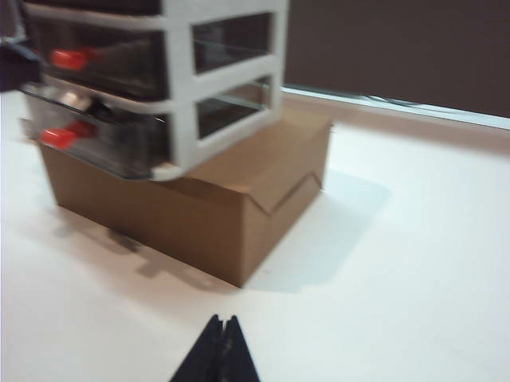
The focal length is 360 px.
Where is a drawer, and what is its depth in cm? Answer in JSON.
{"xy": [121, 63], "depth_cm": 22.6}
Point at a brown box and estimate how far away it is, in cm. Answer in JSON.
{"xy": [218, 218], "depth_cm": 26.5}
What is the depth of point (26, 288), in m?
0.28
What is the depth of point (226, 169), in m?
0.27
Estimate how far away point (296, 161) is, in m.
0.32
